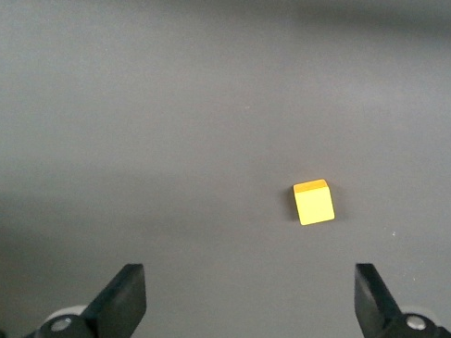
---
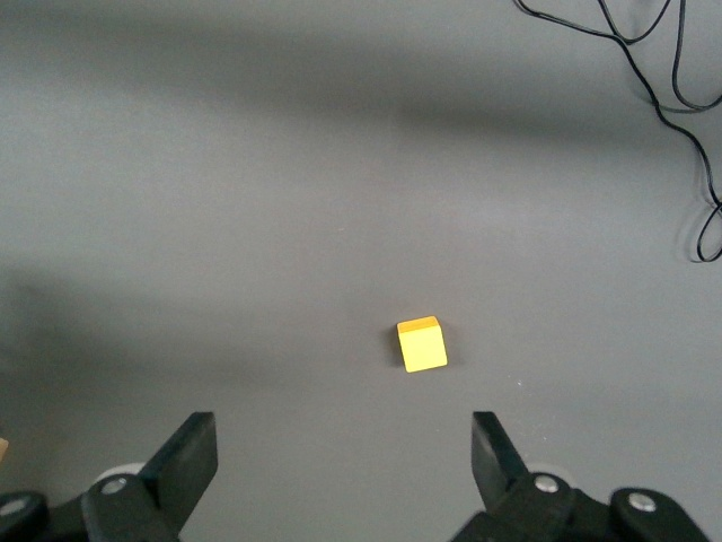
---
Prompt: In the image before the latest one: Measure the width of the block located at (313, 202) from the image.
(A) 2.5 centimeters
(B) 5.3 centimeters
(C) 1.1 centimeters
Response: (B) 5.3 centimeters

